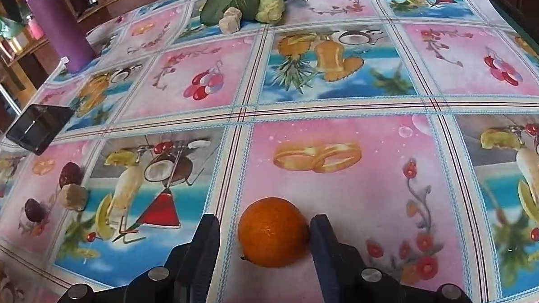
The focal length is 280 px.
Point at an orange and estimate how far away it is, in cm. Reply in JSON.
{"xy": [272, 227], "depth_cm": 11.8}
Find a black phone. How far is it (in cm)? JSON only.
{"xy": [37, 127], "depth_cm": 28.9}
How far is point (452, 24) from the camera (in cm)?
23.9
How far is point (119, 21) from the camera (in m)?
0.48
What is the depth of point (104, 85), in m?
0.32
